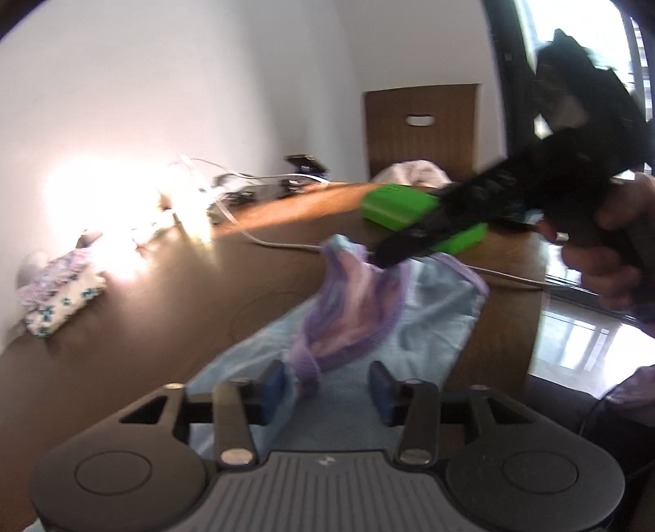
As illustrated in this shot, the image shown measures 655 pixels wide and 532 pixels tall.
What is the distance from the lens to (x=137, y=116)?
542 millimetres

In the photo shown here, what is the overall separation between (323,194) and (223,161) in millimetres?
431

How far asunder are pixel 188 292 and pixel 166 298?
3.4cm

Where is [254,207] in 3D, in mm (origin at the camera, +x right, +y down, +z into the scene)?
(-143, -167, 552)

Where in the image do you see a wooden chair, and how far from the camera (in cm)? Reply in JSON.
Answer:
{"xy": [422, 127], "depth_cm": 76.1}

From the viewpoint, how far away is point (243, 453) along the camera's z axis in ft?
0.196

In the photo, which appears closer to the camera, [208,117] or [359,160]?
[208,117]

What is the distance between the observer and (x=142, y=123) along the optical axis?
1.833ft

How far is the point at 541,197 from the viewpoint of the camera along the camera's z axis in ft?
0.406

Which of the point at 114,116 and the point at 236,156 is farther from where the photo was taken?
the point at 236,156

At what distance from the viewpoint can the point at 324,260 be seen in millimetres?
322

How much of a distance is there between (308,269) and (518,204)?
224mm

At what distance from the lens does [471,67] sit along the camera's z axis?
779 millimetres

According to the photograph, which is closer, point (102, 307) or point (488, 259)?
point (488, 259)

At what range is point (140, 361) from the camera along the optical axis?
0.822 ft

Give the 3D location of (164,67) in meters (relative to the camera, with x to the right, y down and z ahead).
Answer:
(-0.427, -0.591, 0.534)

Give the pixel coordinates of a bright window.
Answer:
(573, 37)

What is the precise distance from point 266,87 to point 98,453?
1.019 meters

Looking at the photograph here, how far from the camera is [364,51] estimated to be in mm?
942
